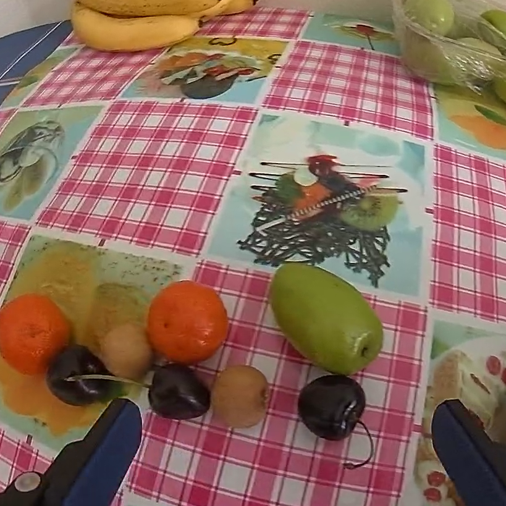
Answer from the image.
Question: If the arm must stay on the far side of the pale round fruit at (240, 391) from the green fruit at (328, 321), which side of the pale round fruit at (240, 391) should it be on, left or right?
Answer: Left

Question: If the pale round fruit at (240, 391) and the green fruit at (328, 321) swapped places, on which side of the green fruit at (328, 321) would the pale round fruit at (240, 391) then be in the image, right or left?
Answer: Right

